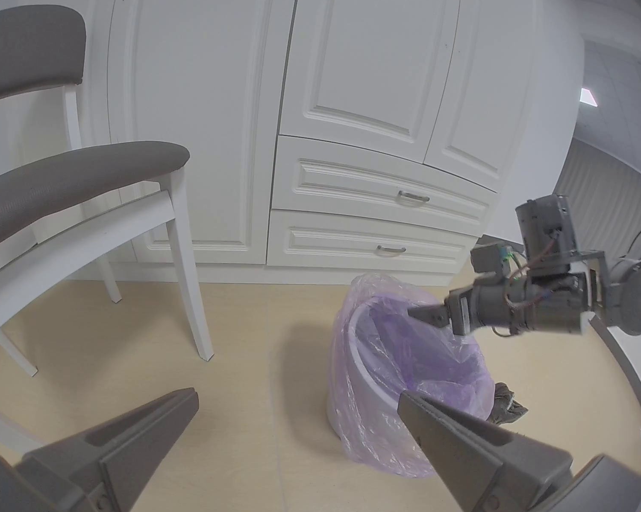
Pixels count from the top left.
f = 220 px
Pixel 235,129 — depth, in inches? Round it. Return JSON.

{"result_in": 18}

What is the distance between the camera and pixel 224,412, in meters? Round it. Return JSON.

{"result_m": 0.34}

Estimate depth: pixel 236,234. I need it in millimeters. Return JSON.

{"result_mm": 586}

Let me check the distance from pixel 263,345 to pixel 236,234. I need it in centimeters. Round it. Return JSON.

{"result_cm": 31}

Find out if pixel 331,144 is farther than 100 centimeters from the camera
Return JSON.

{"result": false}

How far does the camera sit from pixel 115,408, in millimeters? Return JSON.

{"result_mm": 265}

